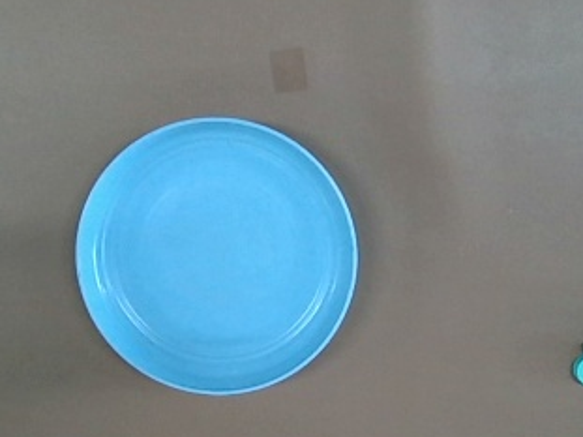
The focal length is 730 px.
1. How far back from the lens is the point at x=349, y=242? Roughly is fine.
Approximately 51cm
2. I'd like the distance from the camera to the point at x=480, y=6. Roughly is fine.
Approximately 51cm
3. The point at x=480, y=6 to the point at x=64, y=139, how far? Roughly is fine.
Approximately 31cm
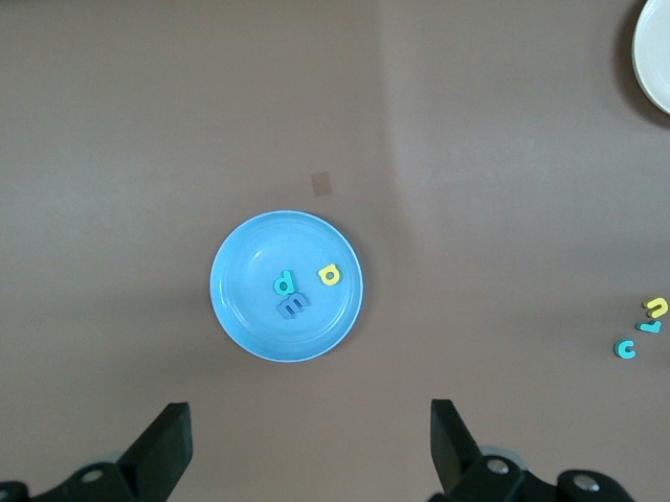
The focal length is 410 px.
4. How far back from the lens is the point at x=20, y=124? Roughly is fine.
Approximately 54cm
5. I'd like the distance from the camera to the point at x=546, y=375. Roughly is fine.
Approximately 55cm
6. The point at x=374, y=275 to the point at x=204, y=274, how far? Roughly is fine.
Approximately 23cm
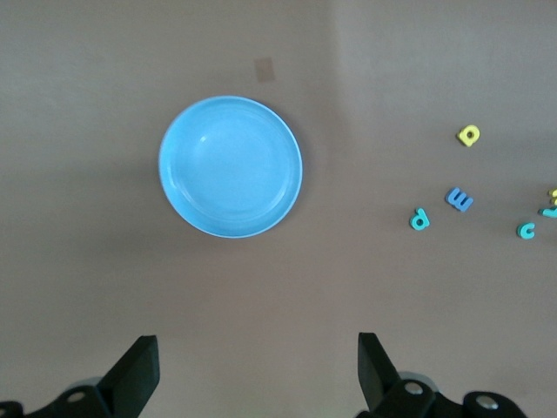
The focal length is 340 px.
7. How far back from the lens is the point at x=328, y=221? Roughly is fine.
Approximately 52cm
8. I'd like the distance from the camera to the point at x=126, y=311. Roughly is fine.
Approximately 56cm
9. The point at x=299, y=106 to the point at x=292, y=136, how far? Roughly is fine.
Approximately 5cm
